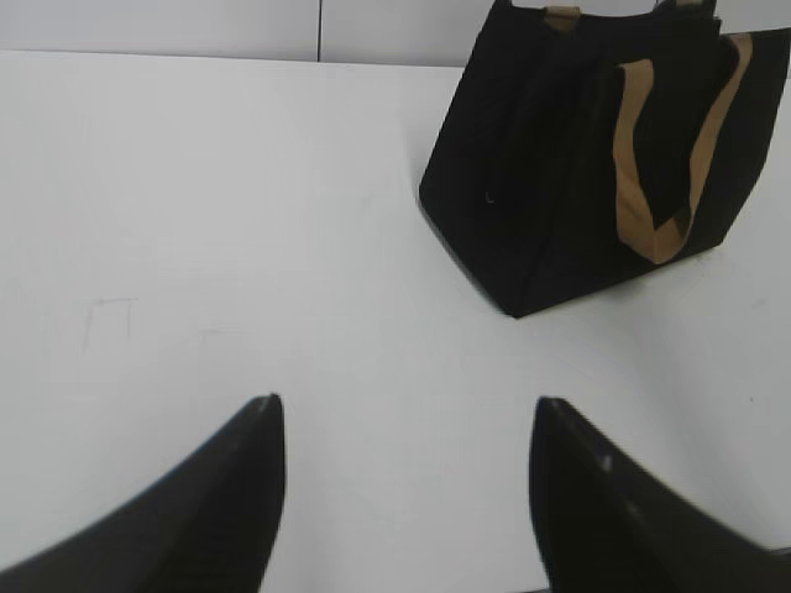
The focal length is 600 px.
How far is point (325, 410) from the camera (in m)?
0.340
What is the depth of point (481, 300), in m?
0.407
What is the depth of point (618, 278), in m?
0.407
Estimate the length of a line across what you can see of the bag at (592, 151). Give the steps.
Physical size: about 20.8 cm
Edge pixels: (453, 99), (740, 206)
Apparent size = sqrt((740 - 453)^2 + (206 - 99)^2) = 306 px
